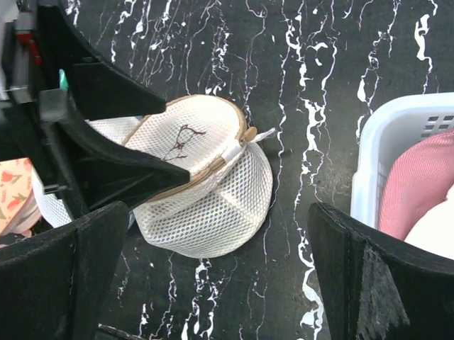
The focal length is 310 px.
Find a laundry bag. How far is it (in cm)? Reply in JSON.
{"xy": [201, 219], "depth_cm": 30.9}
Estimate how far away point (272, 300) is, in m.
0.352
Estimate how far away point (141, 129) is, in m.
0.364
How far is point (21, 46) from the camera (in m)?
0.175
